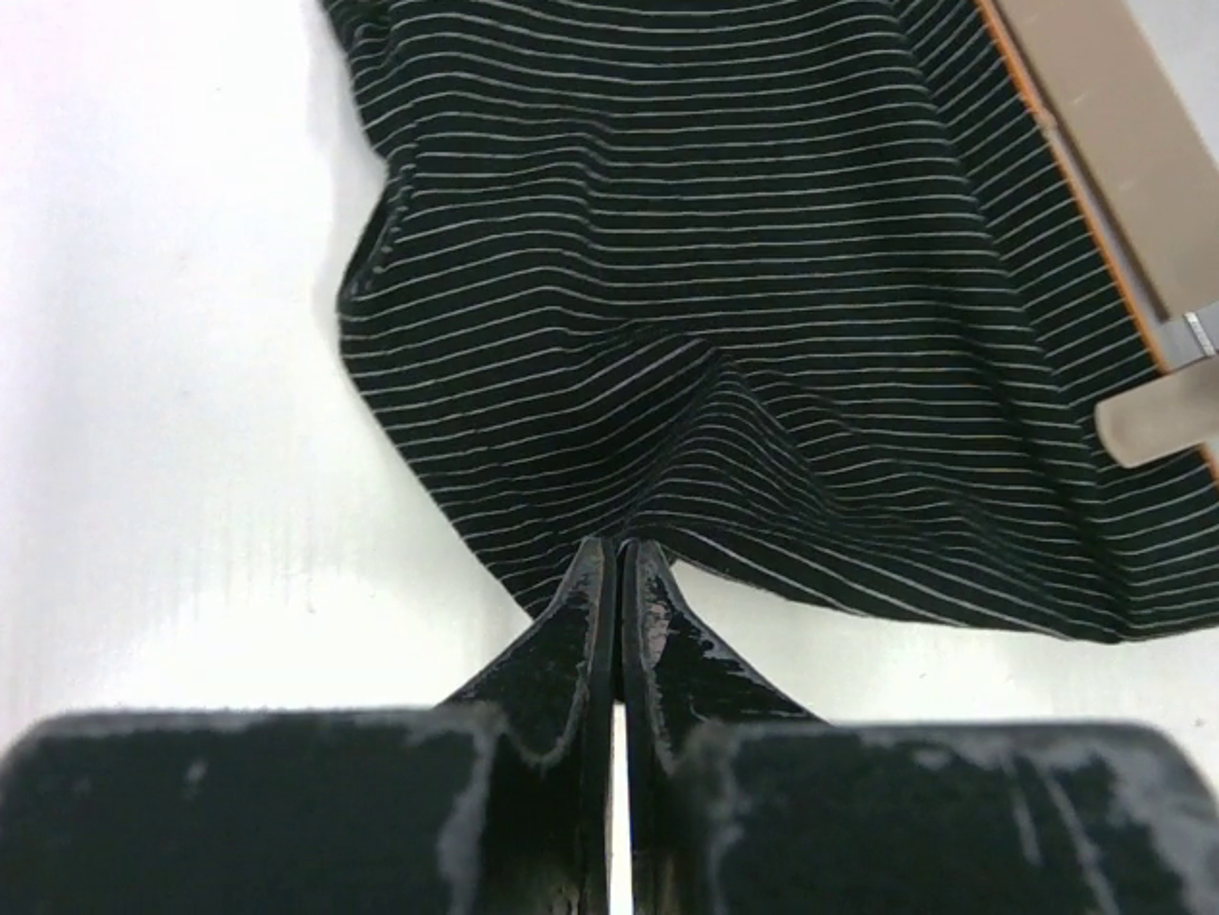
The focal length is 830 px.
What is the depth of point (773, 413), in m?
0.228
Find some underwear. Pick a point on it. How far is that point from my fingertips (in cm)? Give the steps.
Where the fingertips would meet: at (624, 559), depth ≈ 14.9 cm
Underwear: at (744, 332), depth ≈ 23.0 cm
Ahead = object depth − fingertip depth = 23.0 − 14.9 = 8.1 cm
Right of the fingertips ≈ 3.2 cm
Down from the fingertips ≈ -5.3 cm
Distance = √(ahead² + right² + down²) = √(8.1² + 3.2² + (-5.3)²) = 10.2 cm
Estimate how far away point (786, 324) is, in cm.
23.2
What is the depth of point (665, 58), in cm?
23.6
